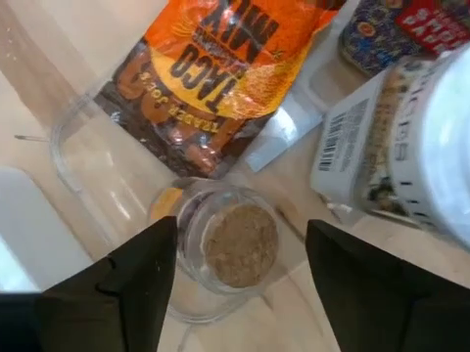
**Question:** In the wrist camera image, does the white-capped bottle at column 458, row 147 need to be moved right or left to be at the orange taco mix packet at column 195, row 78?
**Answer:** left

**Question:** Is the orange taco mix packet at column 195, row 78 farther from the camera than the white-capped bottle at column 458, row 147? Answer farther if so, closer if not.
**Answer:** farther

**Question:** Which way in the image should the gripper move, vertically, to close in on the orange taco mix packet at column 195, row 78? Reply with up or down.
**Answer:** up

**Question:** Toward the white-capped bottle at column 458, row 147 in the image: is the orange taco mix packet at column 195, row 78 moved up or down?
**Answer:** down

